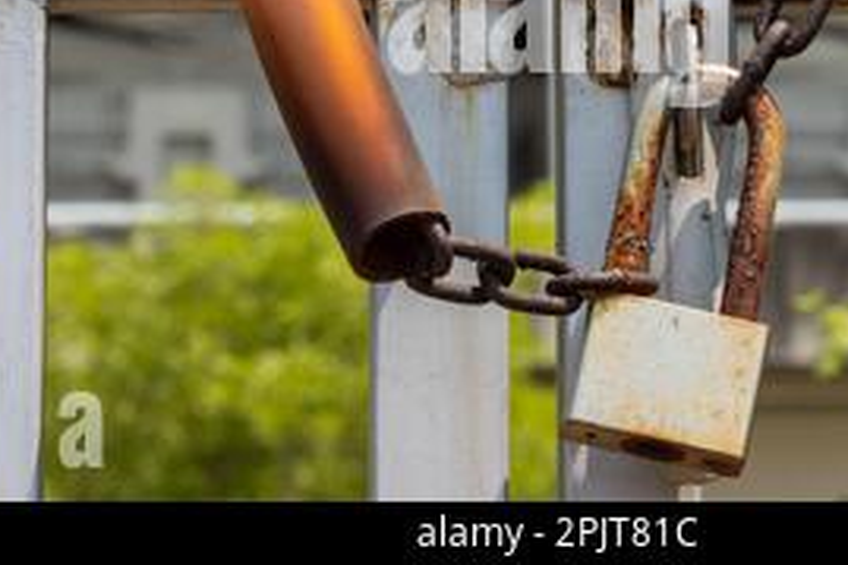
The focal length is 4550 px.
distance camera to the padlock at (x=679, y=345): 1.19 m
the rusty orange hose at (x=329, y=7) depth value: 1.20 m
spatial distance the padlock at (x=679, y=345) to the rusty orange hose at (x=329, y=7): 0.13 m
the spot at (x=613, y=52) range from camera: 1.24 m
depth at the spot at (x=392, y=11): 1.25 m
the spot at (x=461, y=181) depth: 1.25 m
